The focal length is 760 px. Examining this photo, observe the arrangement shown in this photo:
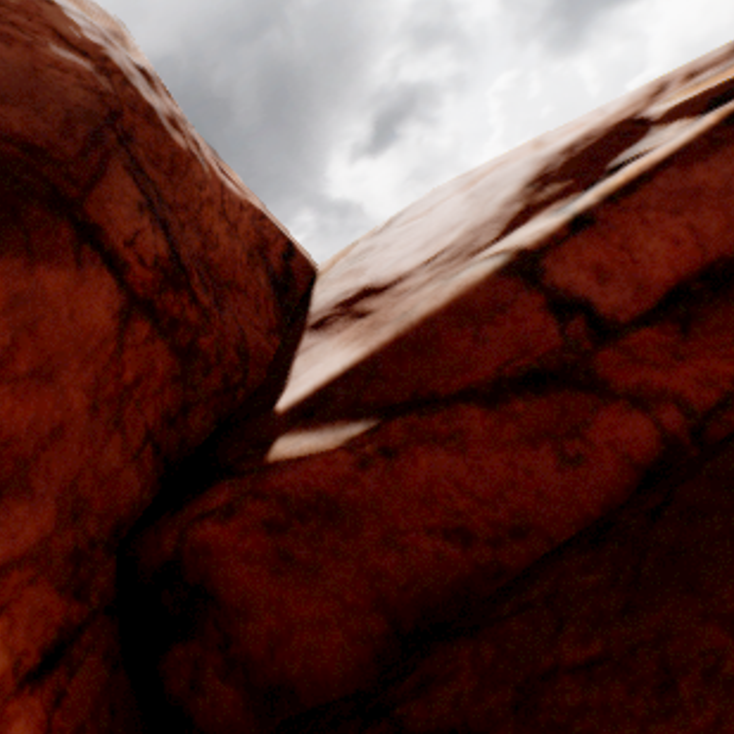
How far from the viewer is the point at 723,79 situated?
26.0ft

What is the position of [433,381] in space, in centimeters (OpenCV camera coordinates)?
(55, 8, 684)

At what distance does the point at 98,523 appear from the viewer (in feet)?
20.5

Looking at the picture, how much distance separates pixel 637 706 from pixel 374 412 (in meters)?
2.79

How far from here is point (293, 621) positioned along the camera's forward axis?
19.2 feet

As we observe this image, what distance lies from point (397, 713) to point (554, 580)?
1.34 meters

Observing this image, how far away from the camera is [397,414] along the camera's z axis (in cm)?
649

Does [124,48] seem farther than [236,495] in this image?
Yes

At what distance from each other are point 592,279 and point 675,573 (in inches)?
102

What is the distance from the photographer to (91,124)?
6.29 meters

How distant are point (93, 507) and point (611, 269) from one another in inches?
189

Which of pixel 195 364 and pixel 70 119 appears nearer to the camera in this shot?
pixel 70 119

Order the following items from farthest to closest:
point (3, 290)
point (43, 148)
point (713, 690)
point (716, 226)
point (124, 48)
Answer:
point (124, 48) → point (716, 226) → point (43, 148) → point (3, 290) → point (713, 690)

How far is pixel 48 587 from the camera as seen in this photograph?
562 centimetres

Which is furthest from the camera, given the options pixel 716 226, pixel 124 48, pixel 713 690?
pixel 124 48

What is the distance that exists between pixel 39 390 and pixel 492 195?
5742mm

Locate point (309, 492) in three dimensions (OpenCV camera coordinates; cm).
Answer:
(-47, 93, 614)

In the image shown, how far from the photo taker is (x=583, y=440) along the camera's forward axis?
6.34 metres

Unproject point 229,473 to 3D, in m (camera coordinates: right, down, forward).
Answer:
(-1.18, 0.86, 6.57)

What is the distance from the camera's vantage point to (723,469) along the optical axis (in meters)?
5.83

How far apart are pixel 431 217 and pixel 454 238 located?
1184mm

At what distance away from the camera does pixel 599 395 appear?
21.2ft
